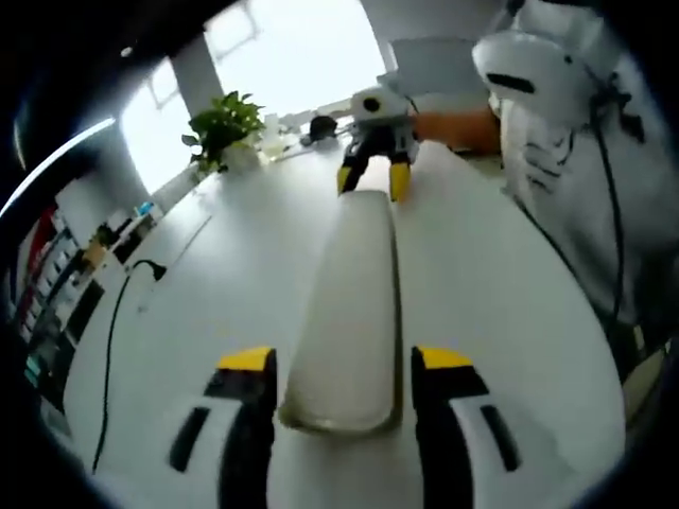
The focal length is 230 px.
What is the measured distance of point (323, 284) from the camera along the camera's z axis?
0.15m

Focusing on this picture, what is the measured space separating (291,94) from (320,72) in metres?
0.40

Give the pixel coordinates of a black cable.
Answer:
[109,350]

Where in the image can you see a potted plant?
(225, 127)

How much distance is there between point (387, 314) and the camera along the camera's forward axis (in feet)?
0.42

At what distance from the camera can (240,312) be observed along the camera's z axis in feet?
0.66

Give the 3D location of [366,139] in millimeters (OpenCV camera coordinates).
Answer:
(29, -159, 283)

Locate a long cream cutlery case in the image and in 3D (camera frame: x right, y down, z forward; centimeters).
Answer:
(357, 308), at (0.6, 3.3, 12.8)

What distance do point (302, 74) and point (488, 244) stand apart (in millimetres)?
2465

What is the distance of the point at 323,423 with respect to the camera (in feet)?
0.25

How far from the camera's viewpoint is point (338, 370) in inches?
3.82

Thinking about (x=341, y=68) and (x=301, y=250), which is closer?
(x=301, y=250)

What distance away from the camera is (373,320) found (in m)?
0.12

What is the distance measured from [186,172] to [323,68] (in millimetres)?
2130

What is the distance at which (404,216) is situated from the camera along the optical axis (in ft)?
0.81

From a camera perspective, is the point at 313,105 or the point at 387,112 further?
the point at 313,105

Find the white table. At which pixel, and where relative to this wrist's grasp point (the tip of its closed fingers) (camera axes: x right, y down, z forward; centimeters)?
[212,317], offset (-14.4, 2.1, 8.2)

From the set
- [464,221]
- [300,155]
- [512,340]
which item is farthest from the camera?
[300,155]

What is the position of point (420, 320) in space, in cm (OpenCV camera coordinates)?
(5.3, 4.8, 14.6)

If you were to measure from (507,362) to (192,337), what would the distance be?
0.940 feet

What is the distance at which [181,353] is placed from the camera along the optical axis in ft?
0.57
